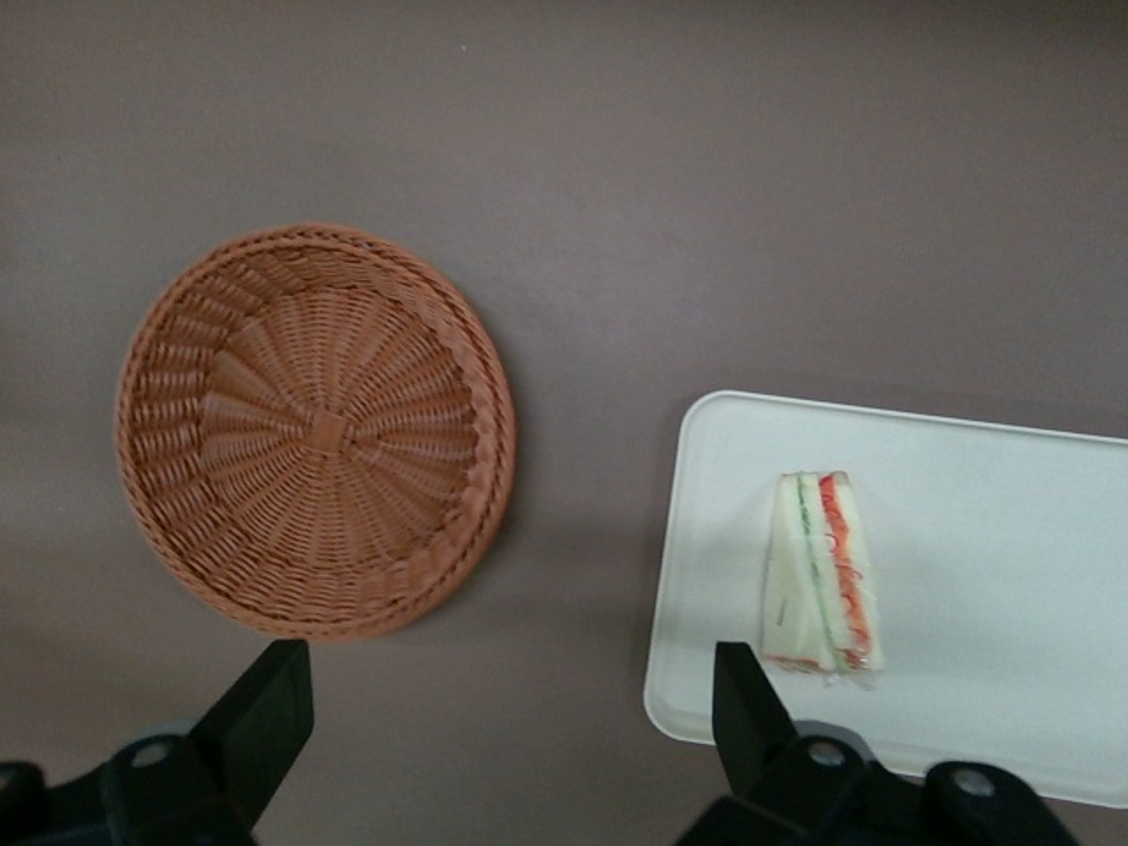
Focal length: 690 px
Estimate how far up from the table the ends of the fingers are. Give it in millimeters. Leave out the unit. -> 355
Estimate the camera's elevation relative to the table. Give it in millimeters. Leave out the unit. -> 514
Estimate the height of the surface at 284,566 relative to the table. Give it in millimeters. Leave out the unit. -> 15
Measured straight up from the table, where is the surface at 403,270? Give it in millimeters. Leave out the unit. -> 63
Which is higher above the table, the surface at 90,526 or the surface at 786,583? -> surface at 786,583
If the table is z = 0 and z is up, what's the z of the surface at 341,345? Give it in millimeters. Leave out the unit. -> 20
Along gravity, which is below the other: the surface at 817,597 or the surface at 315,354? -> surface at 315,354
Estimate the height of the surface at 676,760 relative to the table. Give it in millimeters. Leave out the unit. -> 0
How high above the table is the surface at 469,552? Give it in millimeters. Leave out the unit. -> 57
